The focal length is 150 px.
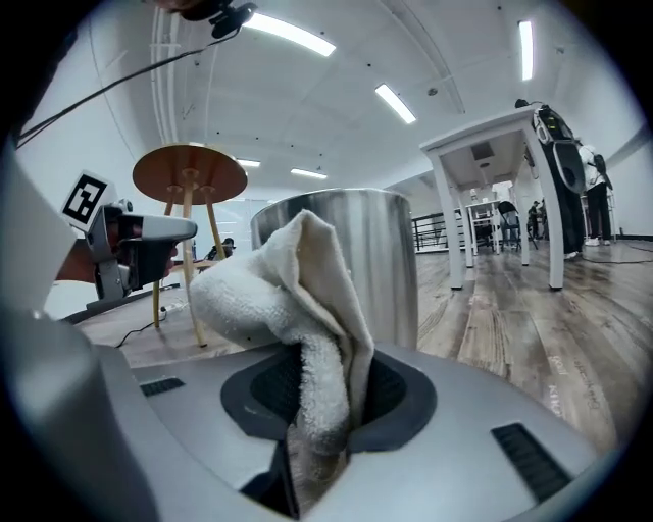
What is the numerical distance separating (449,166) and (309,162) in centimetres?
524.2

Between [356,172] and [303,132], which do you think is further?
[356,172]

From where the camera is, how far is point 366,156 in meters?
4.54

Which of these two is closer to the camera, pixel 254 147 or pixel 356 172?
pixel 254 147

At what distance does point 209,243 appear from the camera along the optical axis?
12.007 feet

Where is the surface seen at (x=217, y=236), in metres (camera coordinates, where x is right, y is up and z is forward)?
(-0.637, 0.150, 0.768)

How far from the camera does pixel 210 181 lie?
2.019ft

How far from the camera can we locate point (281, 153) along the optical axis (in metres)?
4.07

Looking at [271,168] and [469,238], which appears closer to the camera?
[469,238]

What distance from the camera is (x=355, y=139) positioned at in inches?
151.45

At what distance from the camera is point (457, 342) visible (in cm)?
27.7

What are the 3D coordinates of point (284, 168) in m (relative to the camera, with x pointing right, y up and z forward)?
(-1.573, 3.290, 4.829)

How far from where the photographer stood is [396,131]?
3.35 metres

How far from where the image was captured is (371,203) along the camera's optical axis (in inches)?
4.88

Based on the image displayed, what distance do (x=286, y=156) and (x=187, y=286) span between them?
524.9 cm

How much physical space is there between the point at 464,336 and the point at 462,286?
0.51 metres

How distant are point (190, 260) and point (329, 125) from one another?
4.61m
